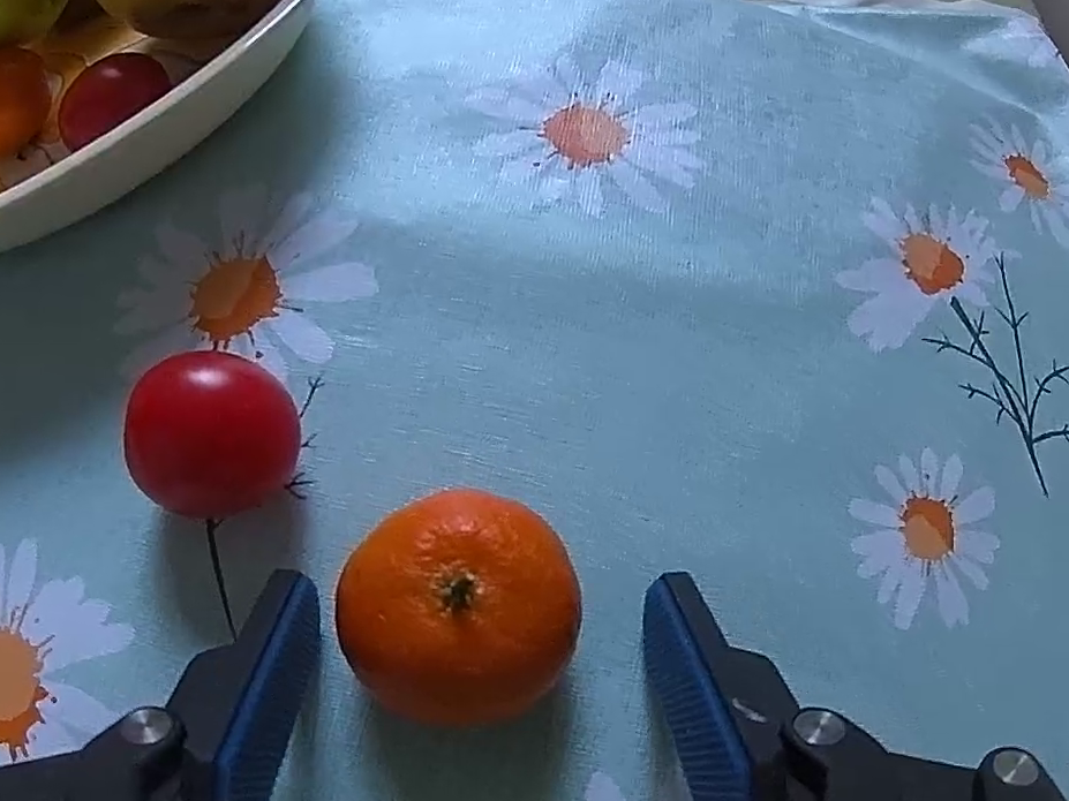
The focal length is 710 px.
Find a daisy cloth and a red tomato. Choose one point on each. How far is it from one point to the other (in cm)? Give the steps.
Daisy cloth: at (797, 308), depth ≈ 14.9 cm
Red tomato: at (215, 428), depth ≈ 11.4 cm
Gap in the image plane ≈ 12.0 cm
Depth gap = 14.9 − 11.4 = 3.5 cm
Total distance = √(gap in the image plane² + depth gap²) = √(12.0² + 3.5²) = 12.5 cm
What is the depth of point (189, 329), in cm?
15.0
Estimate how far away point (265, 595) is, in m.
0.106
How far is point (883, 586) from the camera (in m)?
0.123
